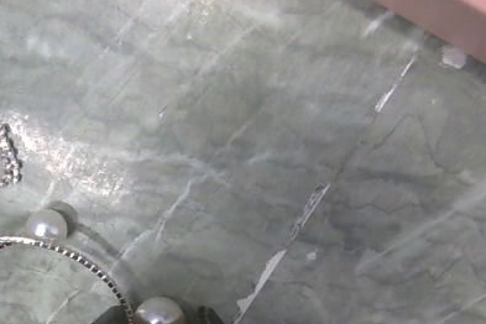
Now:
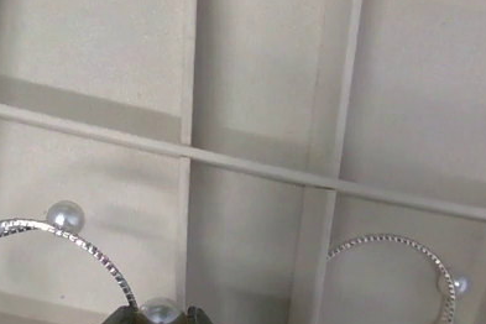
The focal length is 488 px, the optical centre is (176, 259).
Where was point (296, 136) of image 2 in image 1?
out of view
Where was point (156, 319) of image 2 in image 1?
moved
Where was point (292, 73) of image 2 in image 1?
out of view
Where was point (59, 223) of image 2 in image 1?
moved
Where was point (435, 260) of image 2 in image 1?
out of view
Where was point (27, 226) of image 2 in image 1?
moved
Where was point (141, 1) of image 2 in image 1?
out of view
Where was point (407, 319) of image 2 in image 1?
out of view
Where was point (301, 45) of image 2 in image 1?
out of view
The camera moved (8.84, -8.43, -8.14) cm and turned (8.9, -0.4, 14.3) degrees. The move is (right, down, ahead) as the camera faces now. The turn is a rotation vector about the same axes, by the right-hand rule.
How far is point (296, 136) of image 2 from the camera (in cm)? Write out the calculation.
Same point in image 1: out of view, so can't triangulate
Estimated depth ~ 18.7 cm
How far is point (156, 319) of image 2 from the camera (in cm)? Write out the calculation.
Same point in image 1: it moved, so can't triangulate
Estimated depth ~ 15.1 cm
